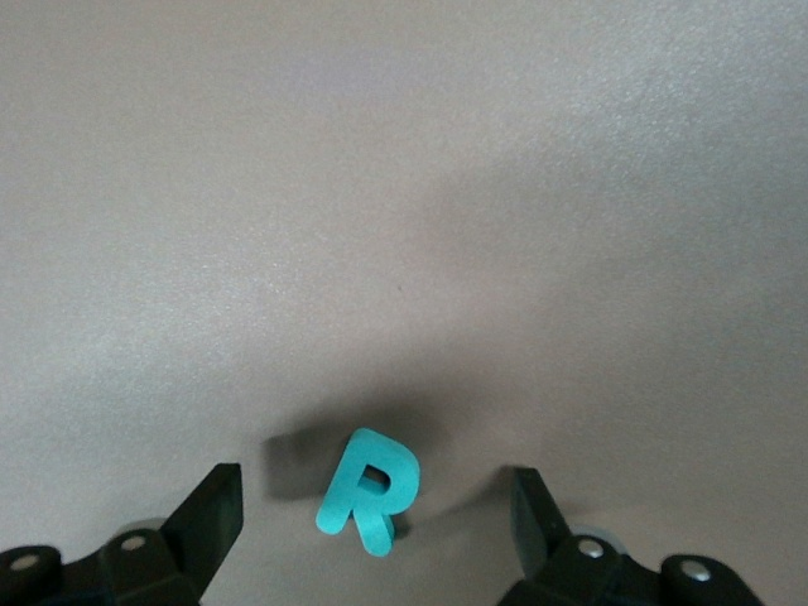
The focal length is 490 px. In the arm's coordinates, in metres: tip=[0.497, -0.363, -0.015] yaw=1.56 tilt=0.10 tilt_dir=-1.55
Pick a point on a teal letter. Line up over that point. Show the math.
Teal letter: pixel (355, 493)
Spot straight below the gripper: (377, 493)
Error right in the picture ≈ -0.003 m
Error up in the picture ≈ 0.009 m
Picture right, in the arm's axes = (cos(yaw), sin(yaw)) = (cos(1.56), sin(1.56)) = (0.011, 1.000)
Picture up, in the arm's axes = (-sin(yaw), cos(yaw)) = (-1.000, 0.011)
Move = error right * picture right + error up * picture up = -0.003 * (0.011, 1.000) + 0.009 * (-1.000, 0.011) = (-0.009, -0.003) m
New position = tip + move = (0.497, -0.363) + (-0.009, -0.003) = (0.488, -0.366) m
Distance to move = sqrt((-0.009)^2 + (-0.003)^2) = 0.009 m
Lined up before the move (within 0.02 m)? 0.009 < 0.02, so yes
